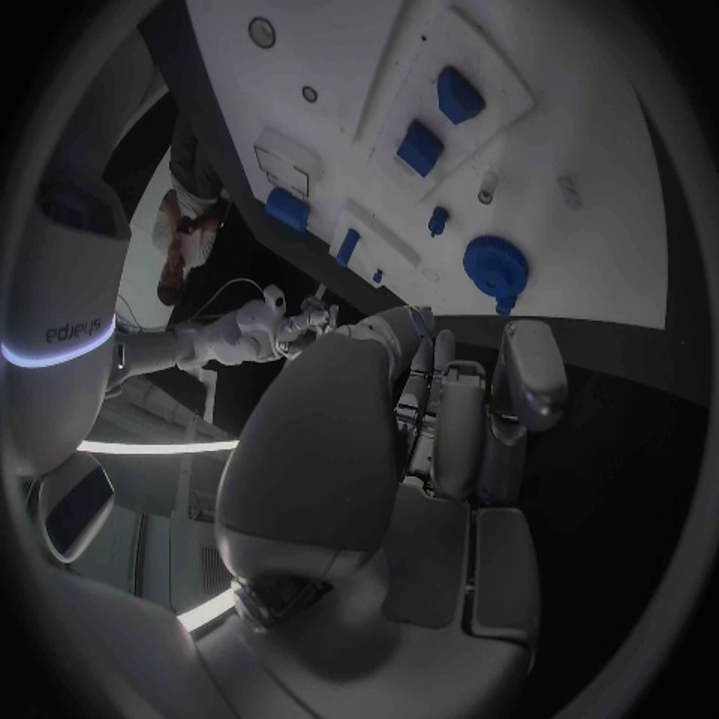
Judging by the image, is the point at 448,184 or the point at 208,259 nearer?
the point at 448,184

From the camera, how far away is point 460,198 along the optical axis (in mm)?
119

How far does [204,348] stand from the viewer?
43.4 cm

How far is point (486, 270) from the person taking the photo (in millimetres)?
138

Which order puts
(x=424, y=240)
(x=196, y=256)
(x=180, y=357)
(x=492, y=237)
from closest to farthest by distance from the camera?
(x=492, y=237), (x=424, y=240), (x=180, y=357), (x=196, y=256)

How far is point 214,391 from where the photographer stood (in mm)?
1426

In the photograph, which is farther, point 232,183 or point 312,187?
point 232,183

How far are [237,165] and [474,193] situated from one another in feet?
1.07

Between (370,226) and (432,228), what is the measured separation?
0.08 m

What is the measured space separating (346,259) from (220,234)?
4.844 ft

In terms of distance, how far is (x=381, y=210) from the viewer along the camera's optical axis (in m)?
0.18

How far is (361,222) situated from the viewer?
0.661 feet

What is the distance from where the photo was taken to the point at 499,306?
0.524 feet

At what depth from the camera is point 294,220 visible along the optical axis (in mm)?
242

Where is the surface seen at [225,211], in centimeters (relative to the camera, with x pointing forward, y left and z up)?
(109.0, 96.4, 84.3)

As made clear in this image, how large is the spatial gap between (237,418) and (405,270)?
6.349 feet

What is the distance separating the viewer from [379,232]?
0.20 meters

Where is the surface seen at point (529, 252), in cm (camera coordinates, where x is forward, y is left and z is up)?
(11.4, -12.6, 6.6)

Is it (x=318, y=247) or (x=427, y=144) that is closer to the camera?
(x=427, y=144)

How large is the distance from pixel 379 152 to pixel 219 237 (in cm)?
156.7

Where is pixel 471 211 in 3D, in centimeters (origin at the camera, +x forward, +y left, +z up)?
(12.3, -8.2, 8.9)

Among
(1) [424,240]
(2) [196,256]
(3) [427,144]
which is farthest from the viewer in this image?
(2) [196,256]

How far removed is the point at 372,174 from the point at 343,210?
2.69 inches
